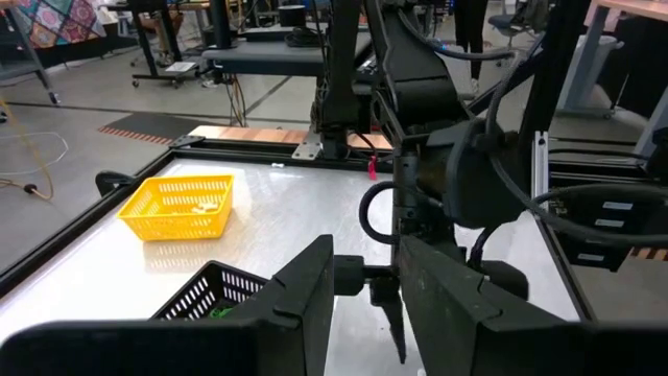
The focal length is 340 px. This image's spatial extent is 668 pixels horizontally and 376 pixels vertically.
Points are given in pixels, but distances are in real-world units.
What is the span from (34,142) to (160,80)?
172.9 cm

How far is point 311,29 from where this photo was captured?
1.063 m

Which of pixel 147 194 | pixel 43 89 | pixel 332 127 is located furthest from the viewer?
pixel 43 89

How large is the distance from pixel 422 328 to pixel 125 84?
512.3cm

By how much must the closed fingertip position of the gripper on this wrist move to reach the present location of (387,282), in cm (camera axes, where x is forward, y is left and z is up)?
(21.0, -3.8, -6.7)

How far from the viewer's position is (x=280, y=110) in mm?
3299

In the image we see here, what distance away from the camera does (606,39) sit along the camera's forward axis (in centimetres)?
270.6

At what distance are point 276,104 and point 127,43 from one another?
12.338 ft

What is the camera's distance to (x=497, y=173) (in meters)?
0.235

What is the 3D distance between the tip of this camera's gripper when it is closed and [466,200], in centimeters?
14.5

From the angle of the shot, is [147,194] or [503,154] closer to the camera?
[503,154]

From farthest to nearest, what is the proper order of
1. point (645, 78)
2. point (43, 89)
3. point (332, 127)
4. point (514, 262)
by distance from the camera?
point (43, 89) > point (645, 78) > point (332, 127) > point (514, 262)

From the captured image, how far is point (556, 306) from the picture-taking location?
1.330 ft

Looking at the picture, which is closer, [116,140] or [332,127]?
[332,127]

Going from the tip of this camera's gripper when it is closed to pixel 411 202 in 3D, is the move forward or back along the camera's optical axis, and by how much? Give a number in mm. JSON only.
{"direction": "forward", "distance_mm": 188}

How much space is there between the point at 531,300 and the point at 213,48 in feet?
3.501

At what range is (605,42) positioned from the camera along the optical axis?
105.96 inches

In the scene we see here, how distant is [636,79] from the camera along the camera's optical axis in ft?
8.970

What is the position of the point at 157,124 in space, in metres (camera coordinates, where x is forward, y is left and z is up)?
(3.118, 1.671, 0.615)

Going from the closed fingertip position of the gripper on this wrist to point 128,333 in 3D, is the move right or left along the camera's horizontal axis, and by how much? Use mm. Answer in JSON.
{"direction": "left", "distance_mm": 32}

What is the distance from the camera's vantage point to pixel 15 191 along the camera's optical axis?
2244 millimetres

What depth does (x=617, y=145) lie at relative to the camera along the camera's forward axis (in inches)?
98.29

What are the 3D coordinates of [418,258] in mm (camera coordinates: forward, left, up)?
(87, -21, -17)

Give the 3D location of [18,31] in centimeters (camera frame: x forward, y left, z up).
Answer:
(334.5, 317.8, 158.6)

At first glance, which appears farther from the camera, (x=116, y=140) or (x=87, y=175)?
(x=116, y=140)

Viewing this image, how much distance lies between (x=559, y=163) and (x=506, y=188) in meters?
0.525

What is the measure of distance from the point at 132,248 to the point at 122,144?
2763 millimetres
